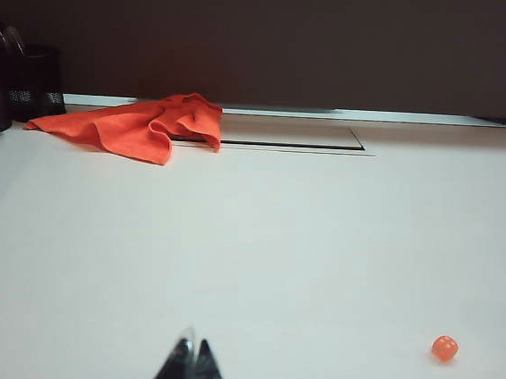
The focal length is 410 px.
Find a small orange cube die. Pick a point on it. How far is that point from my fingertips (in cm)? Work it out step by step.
Where the fingertips would meet: pixel (191, 355), depth ≈ 9.5 cm
Small orange cube die: pixel (445, 348), depth ≈ 27.4 cm
Forward = object depth - fingertip depth = 27.4 - 9.5 = 17.9 cm
Right of the fingertips ≈ 15.3 cm
Down from the fingertips ≈ 6.6 cm
Straight-line distance = √(forward² + right² + down²) = √(17.9² + 15.3² + 6.6²) = 24.5 cm
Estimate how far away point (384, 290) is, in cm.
33.6
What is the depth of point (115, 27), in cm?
62.4
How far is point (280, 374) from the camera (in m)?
0.26
